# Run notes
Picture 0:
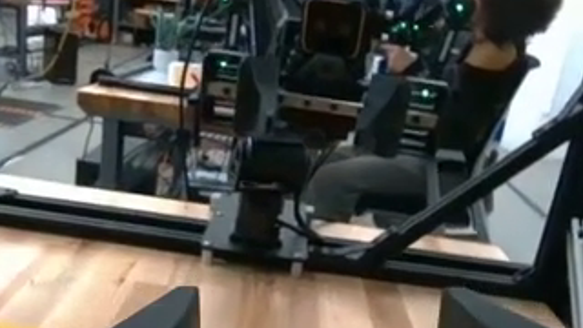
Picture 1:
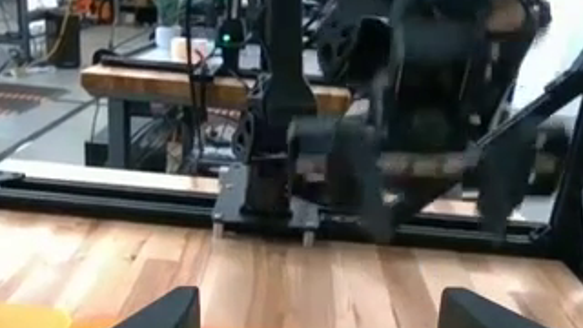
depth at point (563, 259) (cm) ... 72.5
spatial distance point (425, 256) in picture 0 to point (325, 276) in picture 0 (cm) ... 14.8
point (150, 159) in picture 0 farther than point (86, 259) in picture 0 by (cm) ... 155.3
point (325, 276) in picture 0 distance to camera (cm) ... 72.9
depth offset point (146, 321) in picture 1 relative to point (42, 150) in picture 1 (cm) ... -322.0
